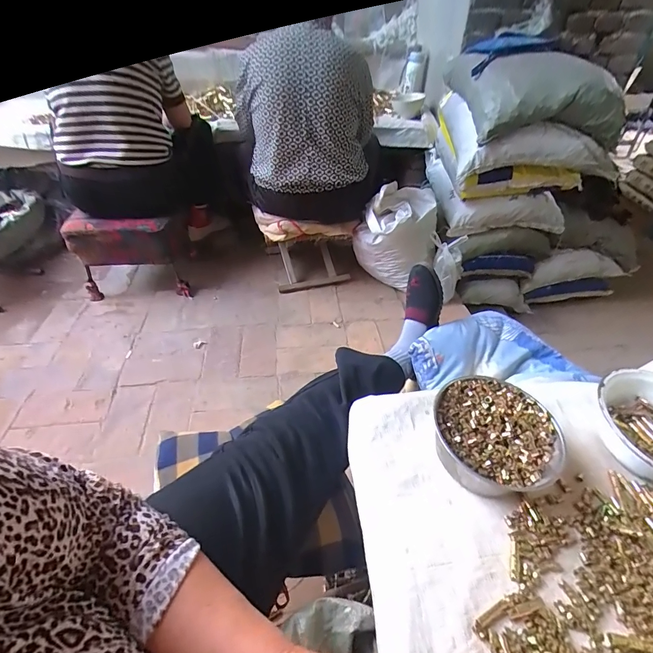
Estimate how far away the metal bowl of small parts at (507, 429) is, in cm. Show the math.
Edge pixels: (435, 436), (563, 437)
Real span ~ 17.0 cm
Span in the image = sqrt((563 - 435)**2 + (437 - 436)**2) = 128 px
Focal length ~ 370 px
Depth = focal length * real span / span in the image = 370 * 17.0 / 128 = 49.1 cm
